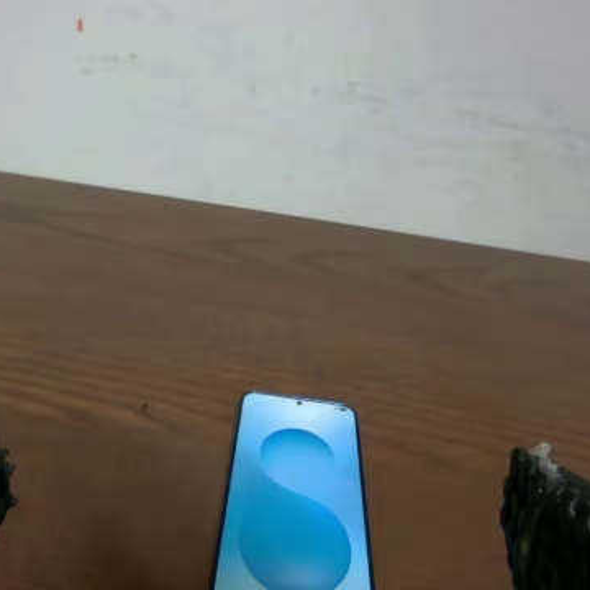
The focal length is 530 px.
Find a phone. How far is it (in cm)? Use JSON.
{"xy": [294, 525], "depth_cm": 26.6}
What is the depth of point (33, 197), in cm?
55.8
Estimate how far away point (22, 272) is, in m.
0.44
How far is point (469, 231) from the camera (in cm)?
61.6
